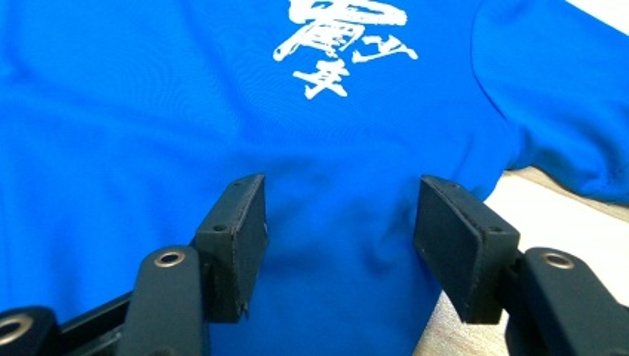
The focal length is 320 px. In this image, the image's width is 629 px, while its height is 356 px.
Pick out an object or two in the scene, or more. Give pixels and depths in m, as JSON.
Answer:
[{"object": "cloth", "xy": [334, 215], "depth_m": 0.107}]

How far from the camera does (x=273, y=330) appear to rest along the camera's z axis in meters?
0.094

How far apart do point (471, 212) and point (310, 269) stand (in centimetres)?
5.0

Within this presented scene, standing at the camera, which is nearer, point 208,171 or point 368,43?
point 208,171

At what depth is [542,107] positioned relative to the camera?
0.449 feet

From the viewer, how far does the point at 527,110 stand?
137 mm

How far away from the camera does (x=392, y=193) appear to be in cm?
11.2

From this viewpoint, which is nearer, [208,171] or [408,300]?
[408,300]

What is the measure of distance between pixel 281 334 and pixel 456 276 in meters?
0.052

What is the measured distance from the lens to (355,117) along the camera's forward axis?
136mm

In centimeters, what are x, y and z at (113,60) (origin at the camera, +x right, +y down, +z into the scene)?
(-9.9, -5.9, 15.9)

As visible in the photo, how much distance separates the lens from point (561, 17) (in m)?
0.160

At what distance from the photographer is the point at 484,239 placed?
6.6cm

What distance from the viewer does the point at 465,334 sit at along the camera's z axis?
3.81 inches

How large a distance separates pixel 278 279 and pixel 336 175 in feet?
0.135

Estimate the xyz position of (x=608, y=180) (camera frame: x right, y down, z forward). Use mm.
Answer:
(122, 0, 132)

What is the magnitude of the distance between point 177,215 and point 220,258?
2.12 inches

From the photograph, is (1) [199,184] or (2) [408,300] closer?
(2) [408,300]
